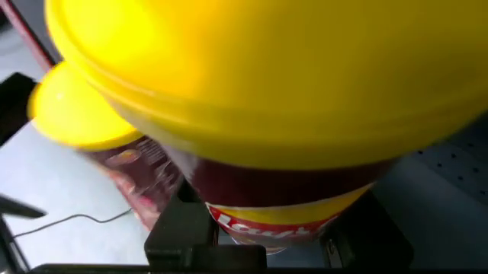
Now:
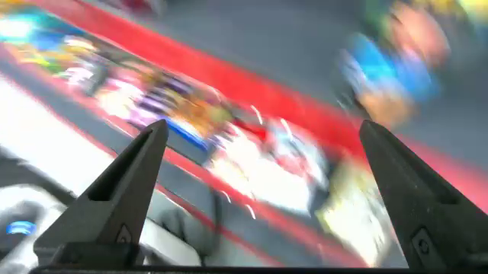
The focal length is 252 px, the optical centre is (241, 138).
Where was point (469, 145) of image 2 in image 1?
out of view
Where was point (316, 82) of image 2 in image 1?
out of view
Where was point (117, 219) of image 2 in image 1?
on the gripper
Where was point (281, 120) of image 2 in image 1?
out of view
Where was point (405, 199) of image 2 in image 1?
on the gripper
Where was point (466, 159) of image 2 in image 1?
out of view
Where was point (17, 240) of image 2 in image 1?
out of view
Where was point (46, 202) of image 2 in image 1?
out of view
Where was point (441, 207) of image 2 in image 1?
on the gripper
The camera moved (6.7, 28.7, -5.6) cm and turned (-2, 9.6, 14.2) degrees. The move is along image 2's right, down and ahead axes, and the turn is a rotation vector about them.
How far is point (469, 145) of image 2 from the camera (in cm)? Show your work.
Same point in image 1: out of view, so can't triangulate
Estimated depth ≈ 22.3 cm
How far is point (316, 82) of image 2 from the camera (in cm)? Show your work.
Same point in image 1: out of view, so can't triangulate
Estimated depth ≈ 25.7 cm
